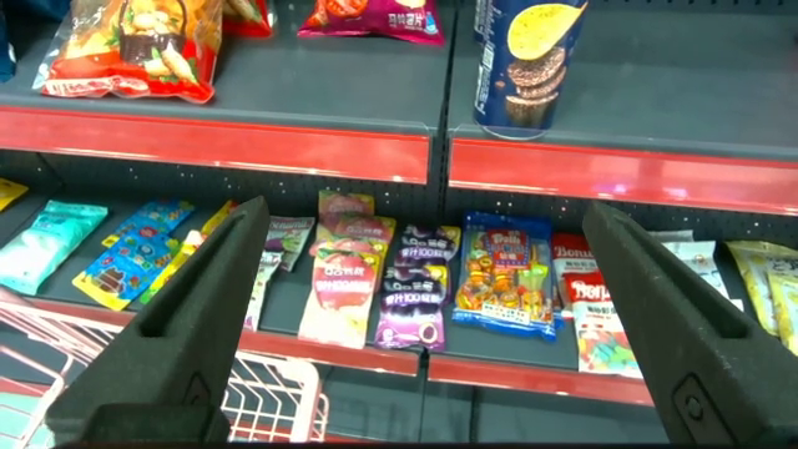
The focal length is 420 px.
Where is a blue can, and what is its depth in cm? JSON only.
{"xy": [533, 29], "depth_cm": 27.2}
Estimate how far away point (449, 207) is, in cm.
78.2
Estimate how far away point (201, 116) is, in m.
0.370
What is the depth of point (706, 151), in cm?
31.5
